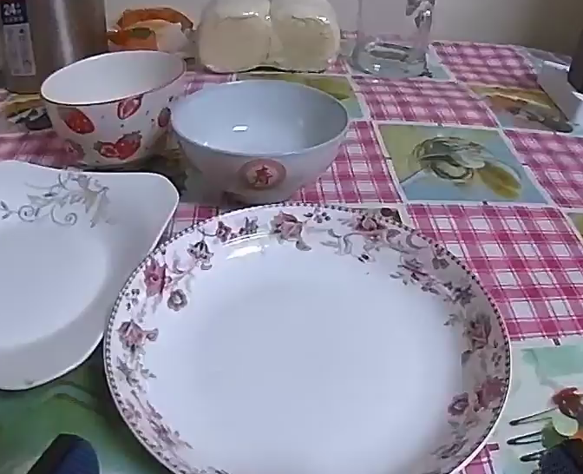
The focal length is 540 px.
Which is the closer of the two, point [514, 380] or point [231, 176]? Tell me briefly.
Going with point [514, 380].
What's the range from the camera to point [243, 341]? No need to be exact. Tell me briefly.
Close to 0.25 metres.
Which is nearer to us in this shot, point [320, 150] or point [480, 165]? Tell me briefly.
Should be point [320, 150].
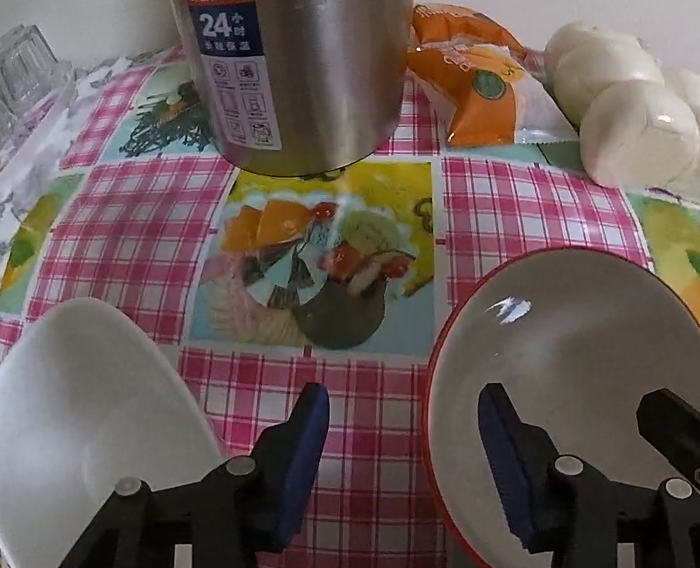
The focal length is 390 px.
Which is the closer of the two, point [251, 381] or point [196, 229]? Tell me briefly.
Going with point [251, 381].
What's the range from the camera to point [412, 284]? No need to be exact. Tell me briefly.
Close to 0.18 metres.
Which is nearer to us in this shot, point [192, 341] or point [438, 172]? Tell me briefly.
Should be point [192, 341].
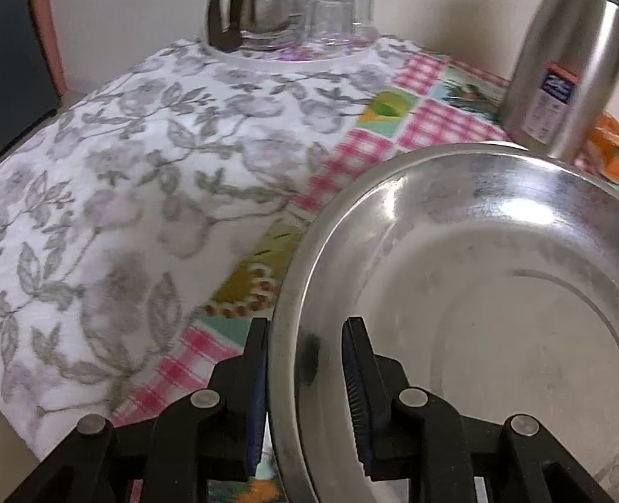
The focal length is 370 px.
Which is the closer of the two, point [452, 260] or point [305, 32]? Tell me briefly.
Going with point [452, 260].
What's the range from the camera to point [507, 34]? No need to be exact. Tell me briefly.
Close to 0.45 metres.
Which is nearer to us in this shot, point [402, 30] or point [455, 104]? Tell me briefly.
Should be point [455, 104].
